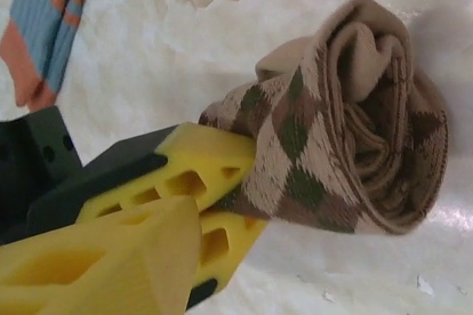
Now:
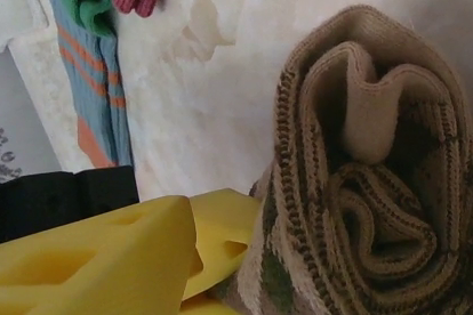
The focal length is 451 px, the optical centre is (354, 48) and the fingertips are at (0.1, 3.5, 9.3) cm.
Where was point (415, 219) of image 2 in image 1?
[378, 137]
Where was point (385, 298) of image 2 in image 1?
[366, 188]
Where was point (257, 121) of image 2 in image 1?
[234, 68]
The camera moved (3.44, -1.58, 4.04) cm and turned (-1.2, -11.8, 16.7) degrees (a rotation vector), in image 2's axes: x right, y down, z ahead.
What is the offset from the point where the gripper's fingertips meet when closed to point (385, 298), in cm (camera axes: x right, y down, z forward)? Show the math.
In image 1: (366, 188)
Lens distortion: small
Without the rotation = (366, 188) rotated by (1.2, 11.8, -16.7) degrees = (499, 159)
Parallax in y = 159 - 298 = -139 px
Pixels from centre = 159 - 48 = 111 px
Depth = (focal length * move down - pixels from centre * move ahead) / parallax = (451 * (-1.58) - 111 * 4.04) / (-139) = (-712.58 - 448.44) / (-139) = -1161.02 / (-139) = 8.4 cm
Right of the camera = (x - centre x) * depth / focal length = (385 - 354) * 8.4 / 451 = 0.6 cm
Down from the camera = (y - centre y) * depth / focal length = (298 - 48) * 8.4 / 451 = 4.7 cm
From the fingertips = (right, down, depth) - fingertips = (0.6, 4.7, 8.4) - (0.1, 3.5, 9.3) = (0.5, 1.2, -0.9) cm
Would the fingertips close on that exact spot? yes
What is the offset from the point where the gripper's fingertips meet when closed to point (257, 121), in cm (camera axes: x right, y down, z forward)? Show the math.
In image 1: (234, 68)
Lens distortion: small
Without the rotation = (234, 68) rotated by (1.2, 11.8, -16.7) degrees = (337, 78)
Parallax in x = 337 - 257 = 80 px
Pixels from centre = 337 - 354 = -17 px
Depth = (focal length * move right - pixels from centre * move ahead) / parallax = (451 * 3.44 - (-17) * 4.04) / 80 = (1551.44 - (-68.68)) / 80 = 1620.12 / 80 = 20.3 cm
Right of the camera = (x - centre x) * depth / focal length = (257 - 354) * 20.3 / 451 = -4.4 cm
Down from the camera = (y - centre y) * depth / focal length = (121 - 48) * 20.3 / 451 = 3.3 cm
From the fingertips = (right, down, depth) - fingertips = (-4.4, 3.3, 20.3) - (0.1, 3.5, 9.3) = (-4.5, -0.2, 11.0) cm
Would the fingertips close on that exact spot? no
